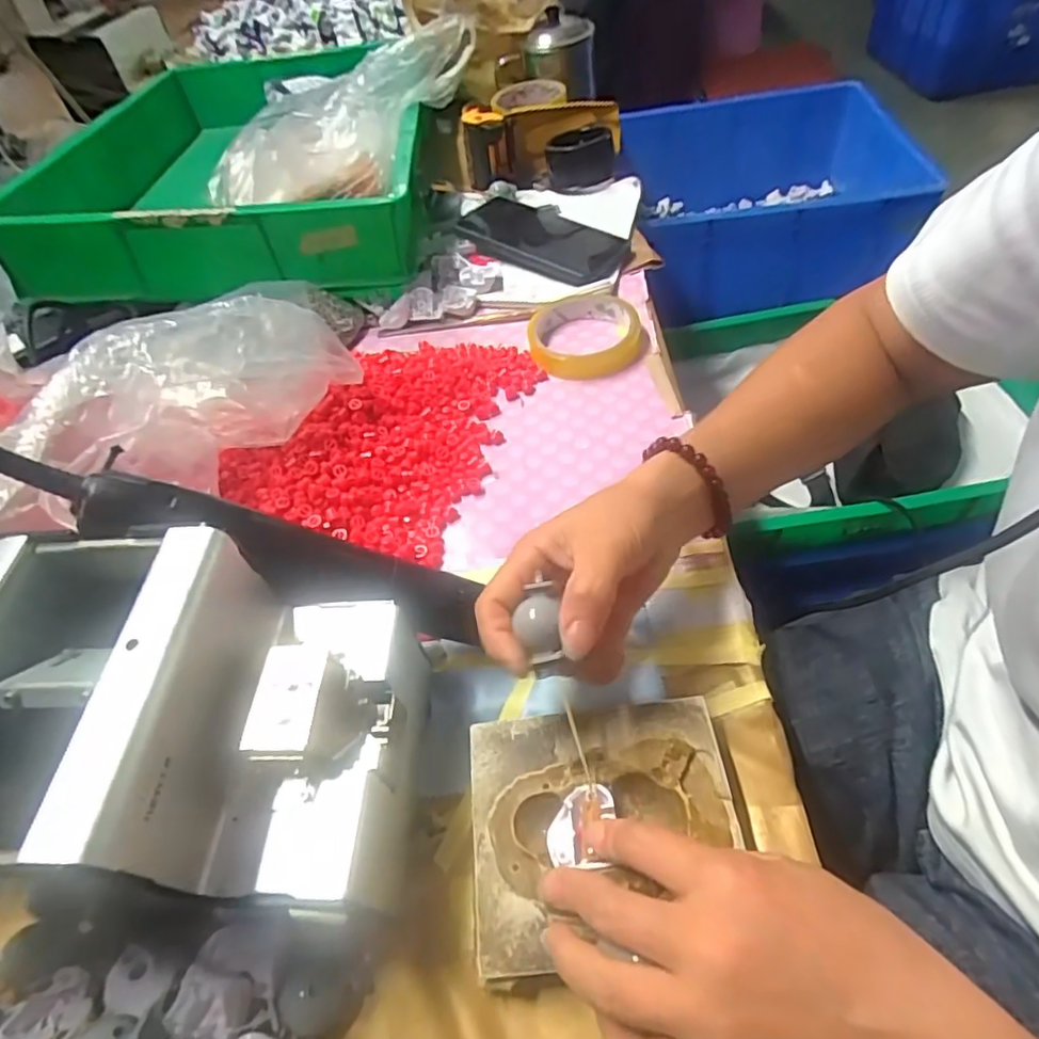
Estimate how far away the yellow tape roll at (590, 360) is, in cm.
50.7
